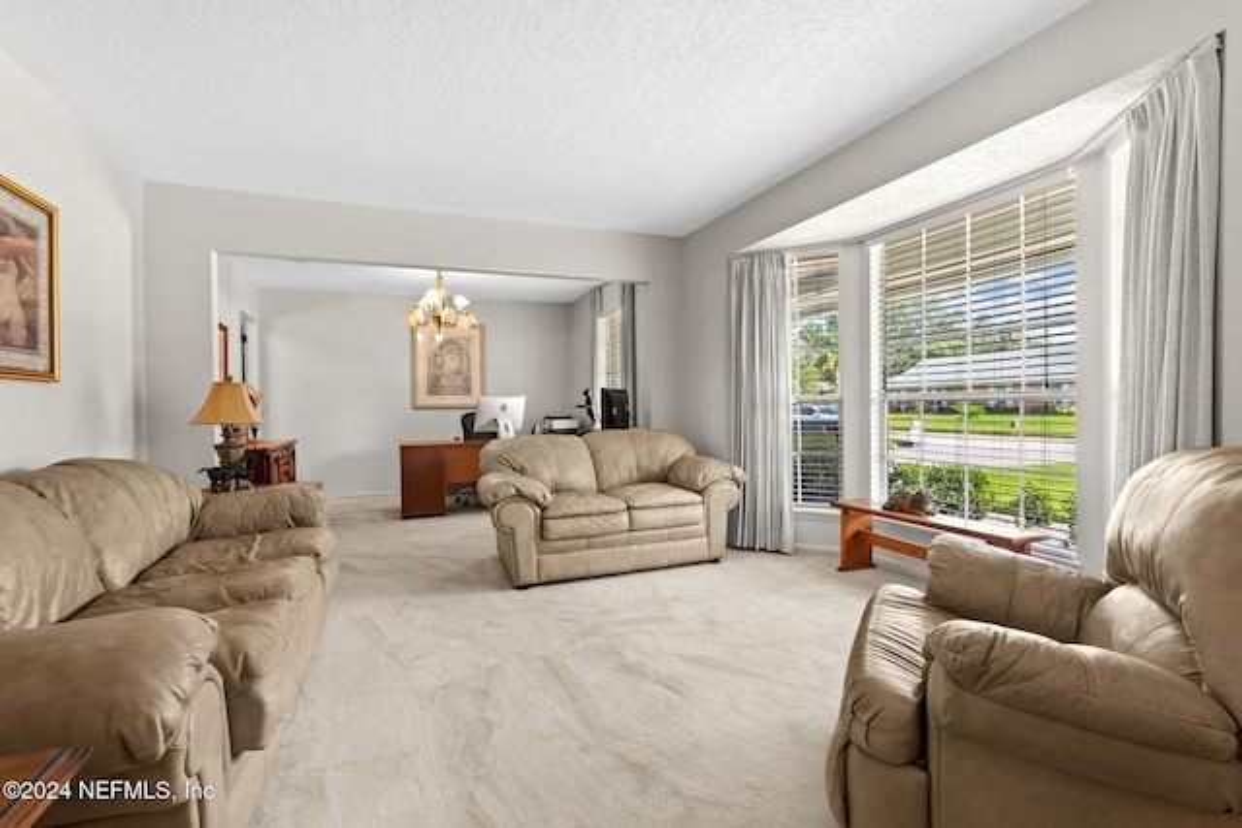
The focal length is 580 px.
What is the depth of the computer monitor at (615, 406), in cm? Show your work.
Endpoints: (615, 388), (615, 428)
Actual size ~ 38.4 cm
Size in the image = 428 - 388 = 40 px
Distance = focal length * actual size / size in the image = 580 * 38.4 / 40 = 556.8 cm
